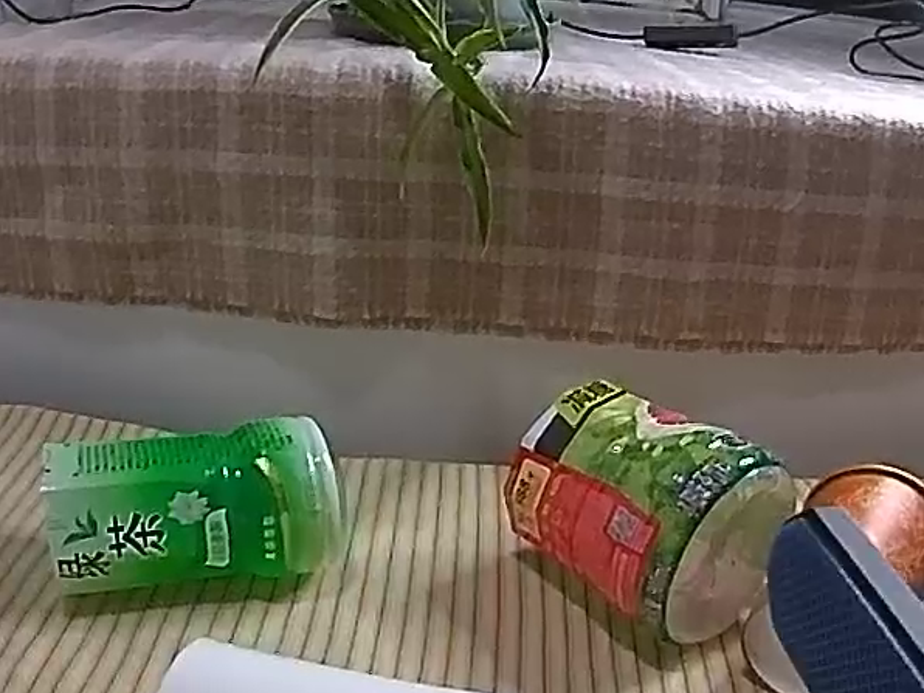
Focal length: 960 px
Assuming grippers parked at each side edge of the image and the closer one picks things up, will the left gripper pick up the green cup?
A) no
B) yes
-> B) yes
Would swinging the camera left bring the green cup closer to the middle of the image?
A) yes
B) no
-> A) yes
